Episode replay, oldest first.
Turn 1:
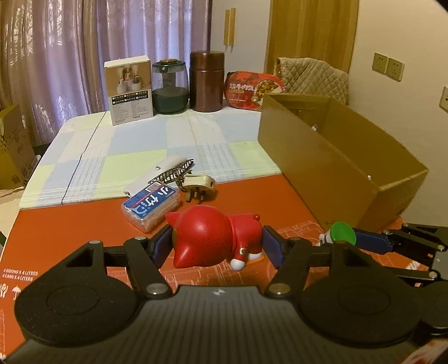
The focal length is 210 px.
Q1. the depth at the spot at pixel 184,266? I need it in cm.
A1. 12.2 centimeters

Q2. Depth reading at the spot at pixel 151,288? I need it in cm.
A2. 5.9 centimeters

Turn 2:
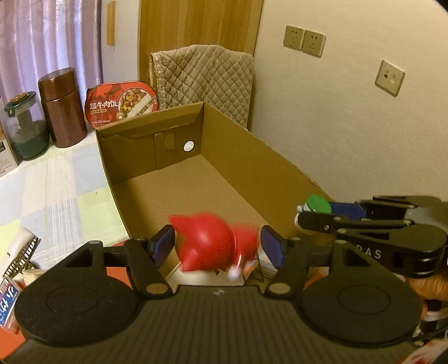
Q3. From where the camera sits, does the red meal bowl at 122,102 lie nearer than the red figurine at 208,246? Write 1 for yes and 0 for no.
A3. 0

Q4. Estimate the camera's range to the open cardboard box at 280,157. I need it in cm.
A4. 28.3 centimeters

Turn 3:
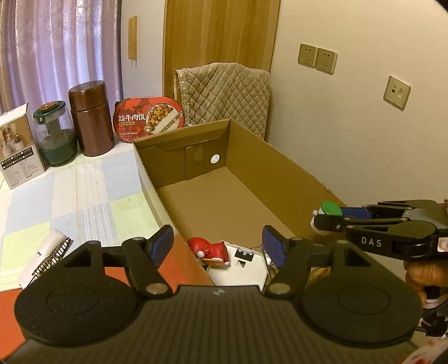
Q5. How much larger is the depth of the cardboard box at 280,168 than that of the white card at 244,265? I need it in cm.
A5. 5.6 centimeters

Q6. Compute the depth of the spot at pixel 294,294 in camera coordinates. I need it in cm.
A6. 5.7 centimeters

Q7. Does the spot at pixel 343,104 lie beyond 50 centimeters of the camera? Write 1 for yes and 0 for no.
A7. 1

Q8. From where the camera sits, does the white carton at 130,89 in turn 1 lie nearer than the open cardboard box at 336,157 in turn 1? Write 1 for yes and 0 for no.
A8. 0

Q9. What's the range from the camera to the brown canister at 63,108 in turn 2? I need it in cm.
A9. 39.0 centimeters

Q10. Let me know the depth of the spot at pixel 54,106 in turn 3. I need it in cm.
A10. 40.3 centimeters

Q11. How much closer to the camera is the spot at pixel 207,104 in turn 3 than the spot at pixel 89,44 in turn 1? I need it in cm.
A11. 26.3 centimeters

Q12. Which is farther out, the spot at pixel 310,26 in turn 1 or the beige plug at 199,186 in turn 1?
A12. the spot at pixel 310,26 in turn 1

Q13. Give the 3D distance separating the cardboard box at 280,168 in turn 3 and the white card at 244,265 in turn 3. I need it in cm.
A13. 17.7 centimeters

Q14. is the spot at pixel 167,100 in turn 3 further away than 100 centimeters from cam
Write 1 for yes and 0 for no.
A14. 0

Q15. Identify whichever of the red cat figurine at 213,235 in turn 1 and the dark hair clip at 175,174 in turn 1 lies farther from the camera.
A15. the dark hair clip

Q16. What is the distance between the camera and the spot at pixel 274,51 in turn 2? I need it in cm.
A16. 71.8 centimeters

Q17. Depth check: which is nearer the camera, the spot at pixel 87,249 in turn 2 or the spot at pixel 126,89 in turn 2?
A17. the spot at pixel 87,249 in turn 2

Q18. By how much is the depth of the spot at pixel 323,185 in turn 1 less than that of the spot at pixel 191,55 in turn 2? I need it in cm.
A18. 29.0 centimeters

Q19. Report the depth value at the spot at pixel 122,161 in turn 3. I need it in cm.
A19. 50.6 centimeters

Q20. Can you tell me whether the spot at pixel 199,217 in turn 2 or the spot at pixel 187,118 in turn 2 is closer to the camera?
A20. the spot at pixel 199,217 in turn 2

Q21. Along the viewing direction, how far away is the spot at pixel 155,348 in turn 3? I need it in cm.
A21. 3.6 centimeters

